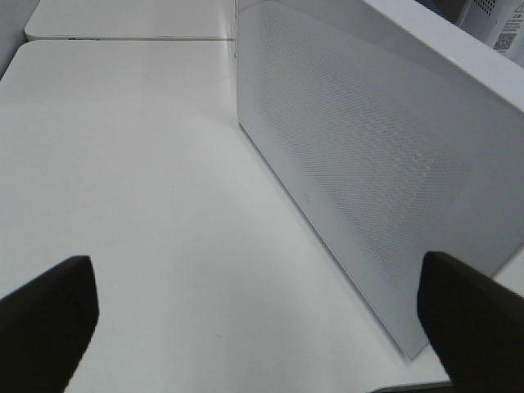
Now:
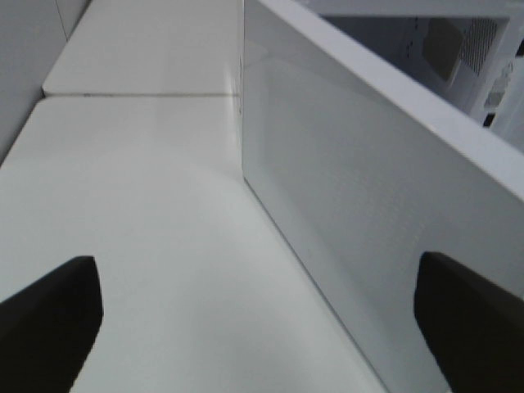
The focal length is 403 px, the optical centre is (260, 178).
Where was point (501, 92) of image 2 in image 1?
[512, 34]
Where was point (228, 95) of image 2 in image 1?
[222, 39]
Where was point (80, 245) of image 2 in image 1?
[71, 192]
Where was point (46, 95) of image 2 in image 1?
[28, 39]
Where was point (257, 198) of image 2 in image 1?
[254, 146]
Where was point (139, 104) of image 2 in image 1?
[128, 48]
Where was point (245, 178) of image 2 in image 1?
[241, 125]
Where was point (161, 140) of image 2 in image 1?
[153, 86]
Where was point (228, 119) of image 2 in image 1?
[223, 64]
